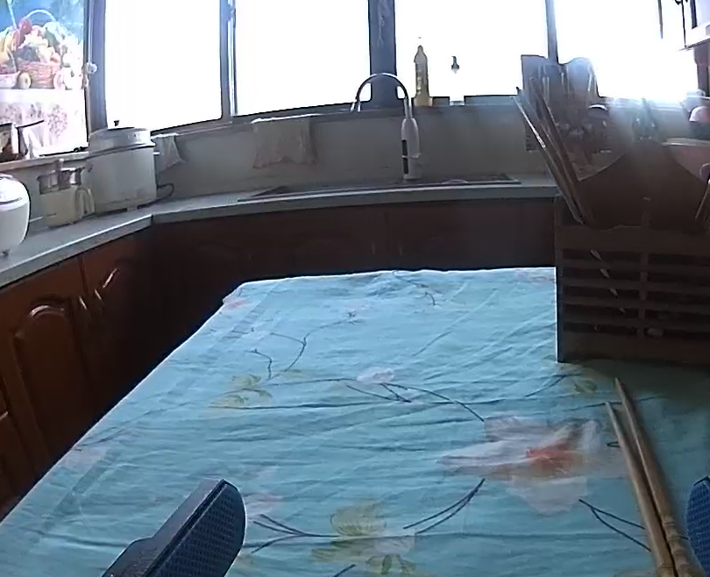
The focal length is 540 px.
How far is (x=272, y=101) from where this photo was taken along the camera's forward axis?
2141 mm

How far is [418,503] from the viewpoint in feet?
0.880

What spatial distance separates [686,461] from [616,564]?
0.101 m

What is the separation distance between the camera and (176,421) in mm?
385

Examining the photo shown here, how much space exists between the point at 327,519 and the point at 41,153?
7.059 feet

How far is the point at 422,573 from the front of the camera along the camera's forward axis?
0.713ft

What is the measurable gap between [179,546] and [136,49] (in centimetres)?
256.3

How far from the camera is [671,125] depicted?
1.588 metres

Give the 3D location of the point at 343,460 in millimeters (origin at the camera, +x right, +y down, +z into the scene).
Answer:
(-9, 103, 316)

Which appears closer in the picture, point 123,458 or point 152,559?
point 152,559

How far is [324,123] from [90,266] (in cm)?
101.2

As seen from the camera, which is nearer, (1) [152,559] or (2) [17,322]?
(1) [152,559]

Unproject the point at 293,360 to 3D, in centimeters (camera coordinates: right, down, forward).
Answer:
(-5.6, 6.3, 47.8)

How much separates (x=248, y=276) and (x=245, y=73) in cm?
106.8

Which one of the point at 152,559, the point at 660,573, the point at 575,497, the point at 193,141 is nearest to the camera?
the point at 152,559

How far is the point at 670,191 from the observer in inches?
15.56

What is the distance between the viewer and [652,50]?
1709 mm

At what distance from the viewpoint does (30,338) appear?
3.347 ft

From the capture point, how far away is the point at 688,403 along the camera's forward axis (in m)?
0.321

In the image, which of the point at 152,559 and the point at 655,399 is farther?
the point at 655,399

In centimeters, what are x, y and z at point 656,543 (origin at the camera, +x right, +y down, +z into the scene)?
(13.5, 11.8, 20.1)

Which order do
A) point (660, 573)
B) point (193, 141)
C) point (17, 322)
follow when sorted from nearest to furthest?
point (660, 573), point (17, 322), point (193, 141)

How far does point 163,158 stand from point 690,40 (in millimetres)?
1946
